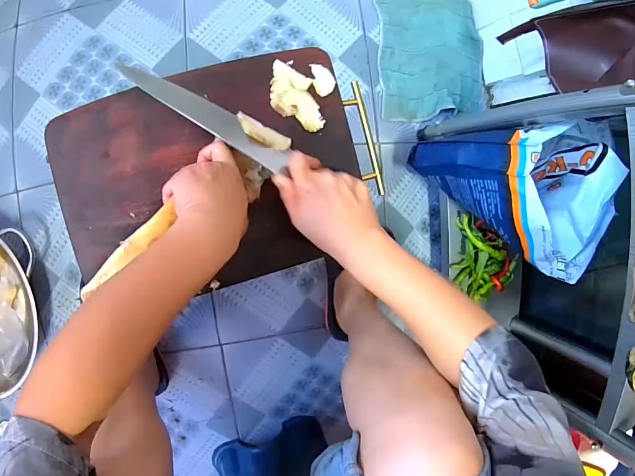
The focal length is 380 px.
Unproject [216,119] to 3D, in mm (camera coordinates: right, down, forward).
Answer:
(-109, -133, 402)

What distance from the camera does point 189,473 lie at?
604 millimetres

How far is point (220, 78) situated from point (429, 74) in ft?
1.417

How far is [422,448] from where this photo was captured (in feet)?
0.742

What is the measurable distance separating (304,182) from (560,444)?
0.333 metres

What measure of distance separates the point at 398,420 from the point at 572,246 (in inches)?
13.39

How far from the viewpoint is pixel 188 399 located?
598 mm

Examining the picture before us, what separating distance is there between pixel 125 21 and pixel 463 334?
655 millimetres

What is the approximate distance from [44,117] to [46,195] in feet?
0.423

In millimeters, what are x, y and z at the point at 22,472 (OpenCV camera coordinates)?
(-166, 127, 135)

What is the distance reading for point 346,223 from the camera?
14.95 inches

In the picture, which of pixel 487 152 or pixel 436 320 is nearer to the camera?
pixel 436 320

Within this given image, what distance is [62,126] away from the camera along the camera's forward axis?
1.173ft

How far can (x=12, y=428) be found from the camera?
0.512 feet

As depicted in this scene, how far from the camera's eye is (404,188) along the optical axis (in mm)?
674

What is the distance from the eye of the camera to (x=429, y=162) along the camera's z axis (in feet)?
1.761

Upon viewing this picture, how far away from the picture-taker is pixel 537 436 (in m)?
0.221

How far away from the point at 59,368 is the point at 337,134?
379 mm

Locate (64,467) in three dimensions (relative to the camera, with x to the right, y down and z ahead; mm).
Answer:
(-146, 129, 155)
